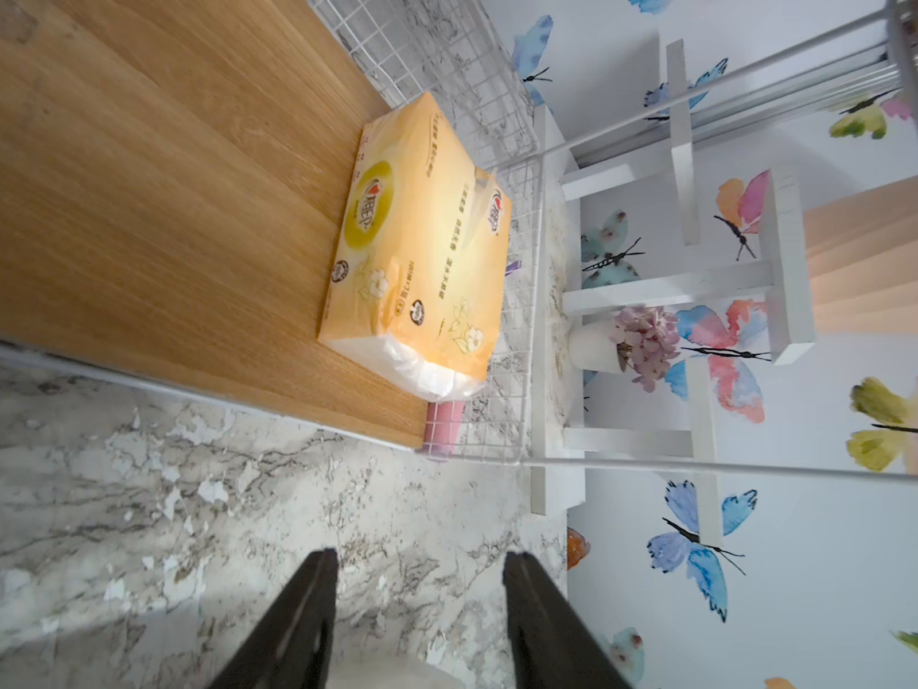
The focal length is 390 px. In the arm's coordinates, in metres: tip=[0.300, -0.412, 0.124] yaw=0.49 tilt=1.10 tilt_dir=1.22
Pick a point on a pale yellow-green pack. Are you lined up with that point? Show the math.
Pale yellow-green pack: pixel (412, 309)
Going straight down, the gripper lands at: (206, 515)
Error right in the image ≈ 0.050 m
Error up in the image ≈ 0.080 m
Image right, in the arm's axes = (cos(yaw), sin(yaw)) = (cos(0.49), sin(0.49)) = (0.882, 0.471)
Image up, in the arm's axes = (-sin(yaw), cos(yaw)) = (-0.471, 0.882)
Move = error right × image right + error up × image up = 0.050 × (0.882, 0.471) + 0.080 × (-0.471, 0.882) = (0.006, 0.094) m
Goal = tip + move = (0.300, -0.412) + (0.006, 0.094) = (0.306, -0.318) m
Distance to move = √(0.006² + 0.094²) = 0.094 m
Lined up (within 0.02 m)? 0.094 ≥ 0.02, so no
